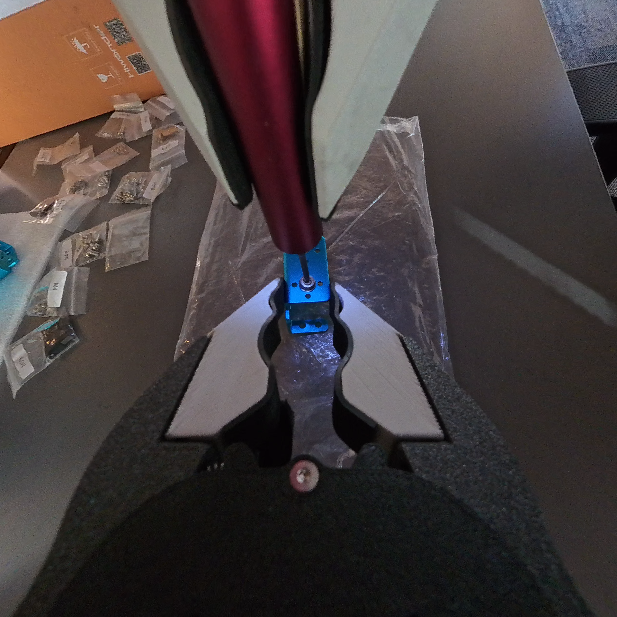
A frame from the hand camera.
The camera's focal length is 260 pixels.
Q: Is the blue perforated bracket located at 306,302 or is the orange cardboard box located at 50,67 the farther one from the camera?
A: I think the orange cardboard box.
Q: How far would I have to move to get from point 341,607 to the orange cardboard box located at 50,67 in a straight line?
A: About 44.9 cm apart.
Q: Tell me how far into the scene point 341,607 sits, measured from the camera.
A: Maybe 3.7 cm.
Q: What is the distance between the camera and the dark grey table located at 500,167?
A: I'd say 18.3 cm.
